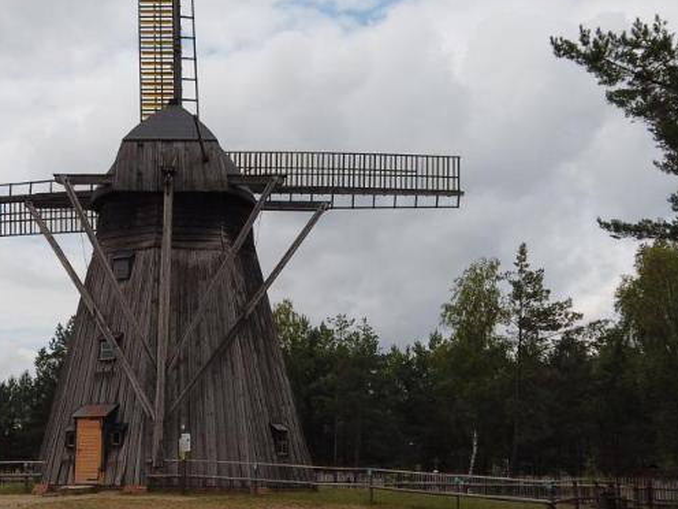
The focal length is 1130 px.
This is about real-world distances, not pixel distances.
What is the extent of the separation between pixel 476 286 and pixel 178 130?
98.4ft

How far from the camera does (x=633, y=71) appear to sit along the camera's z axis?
1818 centimetres

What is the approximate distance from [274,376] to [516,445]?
22.9 metres

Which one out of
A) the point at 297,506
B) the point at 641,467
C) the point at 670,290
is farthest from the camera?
the point at 641,467

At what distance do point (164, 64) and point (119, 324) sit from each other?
33.5 ft

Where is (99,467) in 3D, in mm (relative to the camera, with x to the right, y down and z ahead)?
(-7289, 6455, 33720)

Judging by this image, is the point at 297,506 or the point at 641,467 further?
the point at 641,467

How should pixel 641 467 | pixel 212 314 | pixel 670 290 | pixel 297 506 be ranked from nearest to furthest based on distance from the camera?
pixel 297 506 < pixel 212 314 < pixel 670 290 < pixel 641 467

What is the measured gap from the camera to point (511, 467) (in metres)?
62.8

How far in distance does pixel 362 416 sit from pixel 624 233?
52.2m

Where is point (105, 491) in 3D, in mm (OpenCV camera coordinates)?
(-6897, 7011, 32870)

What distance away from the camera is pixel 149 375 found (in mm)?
34347

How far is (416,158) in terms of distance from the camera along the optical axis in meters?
40.3

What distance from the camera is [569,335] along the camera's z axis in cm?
5835

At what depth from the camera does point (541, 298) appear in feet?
187

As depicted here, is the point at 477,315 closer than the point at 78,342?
No

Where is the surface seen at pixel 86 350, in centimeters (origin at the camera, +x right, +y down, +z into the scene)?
(-829, 318, 3638)

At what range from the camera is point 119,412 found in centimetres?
3456

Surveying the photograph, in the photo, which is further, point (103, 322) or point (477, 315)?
point (477, 315)

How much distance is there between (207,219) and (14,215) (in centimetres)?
776

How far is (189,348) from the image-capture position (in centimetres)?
3504

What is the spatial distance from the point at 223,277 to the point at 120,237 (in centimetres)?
389

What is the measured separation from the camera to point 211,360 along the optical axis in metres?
34.8
